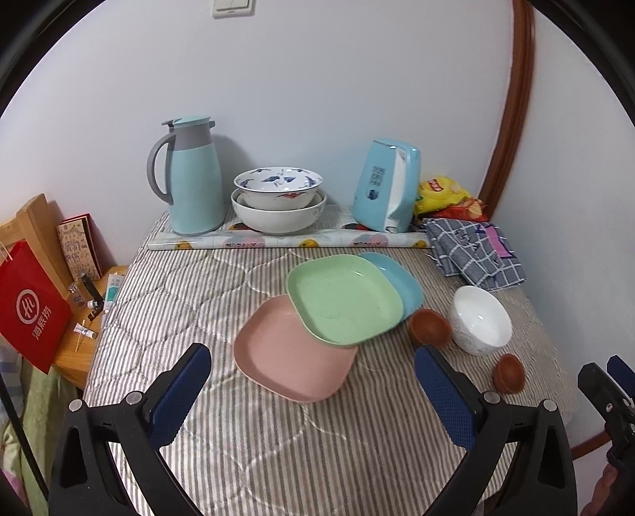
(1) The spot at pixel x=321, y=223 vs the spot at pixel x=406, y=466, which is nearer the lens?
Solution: The spot at pixel x=406, y=466.
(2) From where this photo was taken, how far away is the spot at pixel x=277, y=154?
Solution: 52.5 cm.
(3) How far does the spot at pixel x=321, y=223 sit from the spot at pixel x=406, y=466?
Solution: 49.1 cm.
